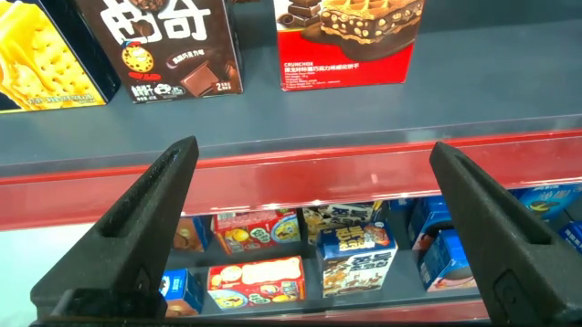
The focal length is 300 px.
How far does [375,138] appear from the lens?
217 mm

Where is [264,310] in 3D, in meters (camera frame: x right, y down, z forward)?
(-0.045, 0.248, 0.504)

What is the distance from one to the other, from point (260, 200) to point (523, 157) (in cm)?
19.6

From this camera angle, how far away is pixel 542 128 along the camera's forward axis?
0.213 meters

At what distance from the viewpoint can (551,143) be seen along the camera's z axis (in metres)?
0.214

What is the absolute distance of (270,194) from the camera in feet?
0.746

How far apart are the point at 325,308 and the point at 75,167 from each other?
0.436 m

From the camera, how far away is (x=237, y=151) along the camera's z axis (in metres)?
0.217

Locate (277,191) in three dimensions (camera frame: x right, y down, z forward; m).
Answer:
(-0.010, 0.021, 0.226)

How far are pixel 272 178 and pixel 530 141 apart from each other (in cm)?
18.6

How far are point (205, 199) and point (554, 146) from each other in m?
0.257

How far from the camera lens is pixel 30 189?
0.221m

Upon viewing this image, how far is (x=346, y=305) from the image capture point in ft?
1.661

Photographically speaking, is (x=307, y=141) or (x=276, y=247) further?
(x=276, y=247)

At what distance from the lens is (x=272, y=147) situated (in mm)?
217

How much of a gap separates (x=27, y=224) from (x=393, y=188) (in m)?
0.285

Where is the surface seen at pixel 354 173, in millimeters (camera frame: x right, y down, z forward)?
(48, 7, 224)

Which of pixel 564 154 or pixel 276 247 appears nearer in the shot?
pixel 564 154

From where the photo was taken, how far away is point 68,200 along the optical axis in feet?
0.744

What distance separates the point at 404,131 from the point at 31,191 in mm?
280
